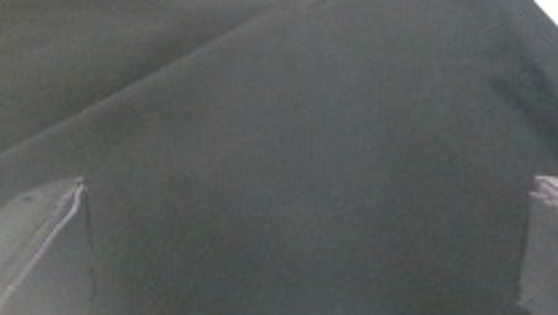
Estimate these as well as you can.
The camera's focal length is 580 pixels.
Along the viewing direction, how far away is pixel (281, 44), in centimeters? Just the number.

18.7

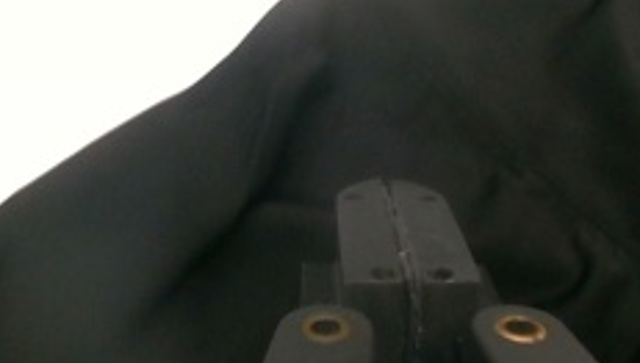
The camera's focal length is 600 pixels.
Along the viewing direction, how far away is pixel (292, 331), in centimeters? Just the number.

6.9

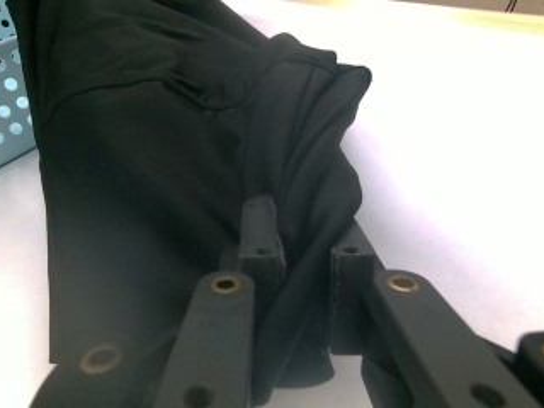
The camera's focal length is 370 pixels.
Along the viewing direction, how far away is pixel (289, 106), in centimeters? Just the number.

14.2

